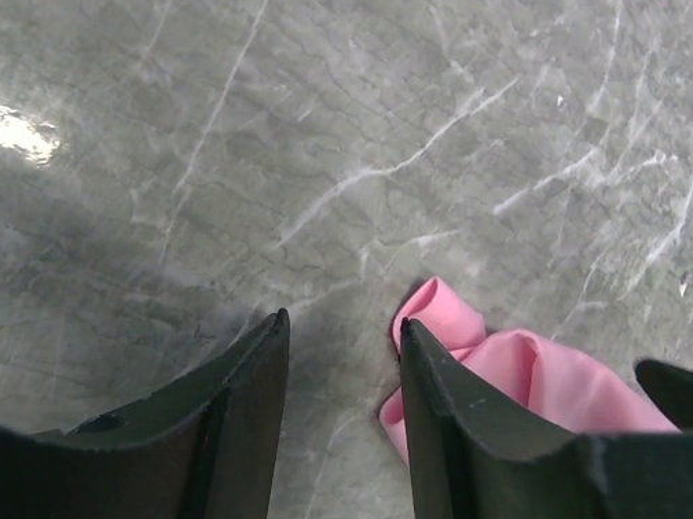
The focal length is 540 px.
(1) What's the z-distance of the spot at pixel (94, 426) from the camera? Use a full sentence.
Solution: The z-distance from the camera to the spot at pixel (94, 426) is 7.5 cm.
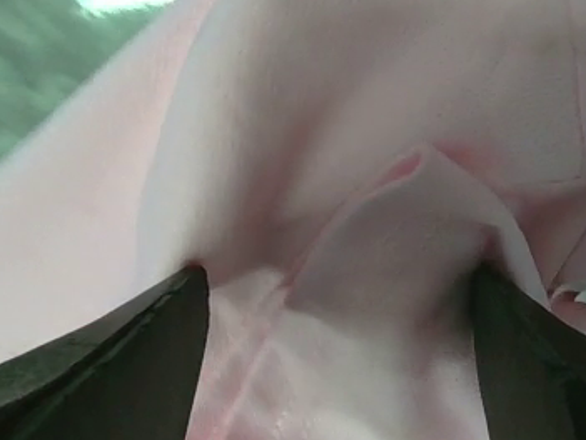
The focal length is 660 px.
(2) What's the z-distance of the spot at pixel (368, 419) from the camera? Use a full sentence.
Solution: The z-distance from the camera to the spot at pixel (368, 419) is 15.5 cm.
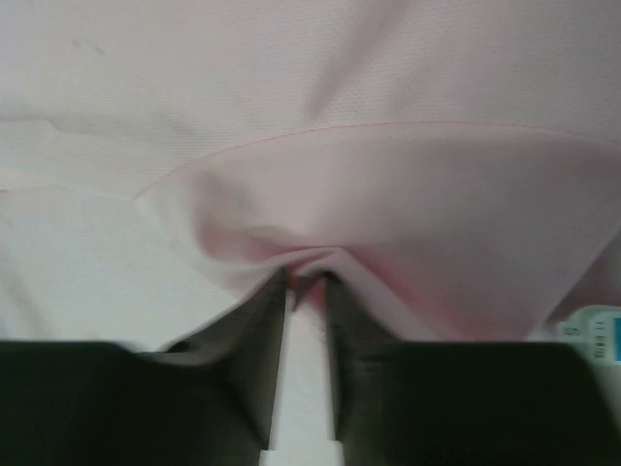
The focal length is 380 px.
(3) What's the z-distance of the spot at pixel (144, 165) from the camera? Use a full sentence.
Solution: The z-distance from the camera to the spot at pixel (144, 165) is 16.2 cm.
